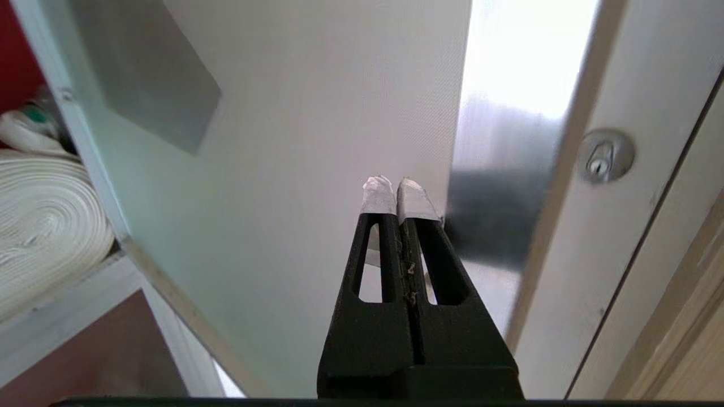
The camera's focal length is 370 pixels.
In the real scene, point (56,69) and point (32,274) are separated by 29.2 centimetres, point to point.
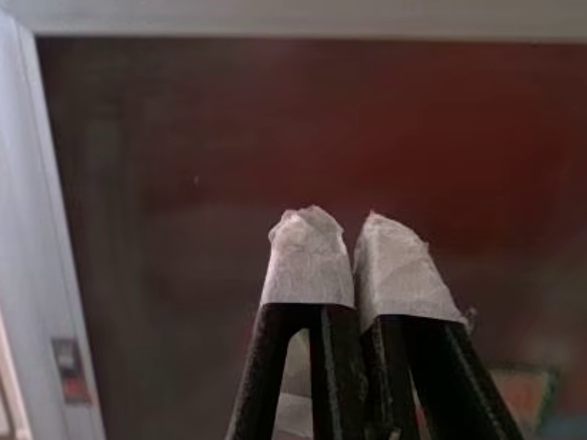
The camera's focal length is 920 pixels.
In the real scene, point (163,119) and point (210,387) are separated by 29.3 centimetres, point to point.
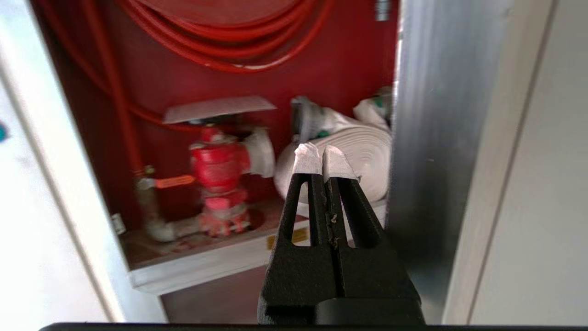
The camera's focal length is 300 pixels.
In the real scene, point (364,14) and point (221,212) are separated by 56.6 centimetres, point to point.
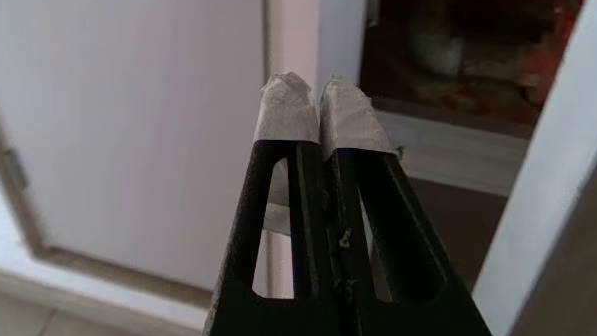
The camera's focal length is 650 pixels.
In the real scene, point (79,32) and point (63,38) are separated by 3.4 centimetres, point to point.
